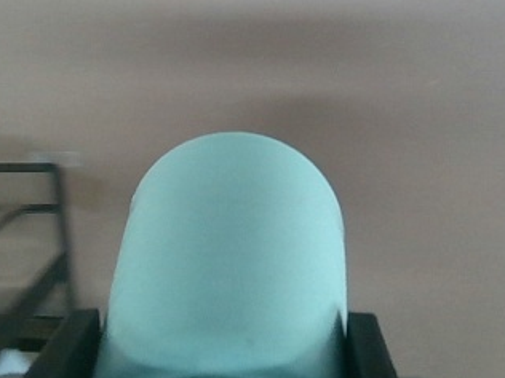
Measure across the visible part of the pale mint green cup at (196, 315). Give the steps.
Physical size: about 5.4 cm
Edges: (107, 315), (345, 315)
Size in the image = 345 - 107 = 238 px
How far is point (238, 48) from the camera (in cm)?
36.2
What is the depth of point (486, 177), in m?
0.373
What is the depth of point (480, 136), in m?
0.366
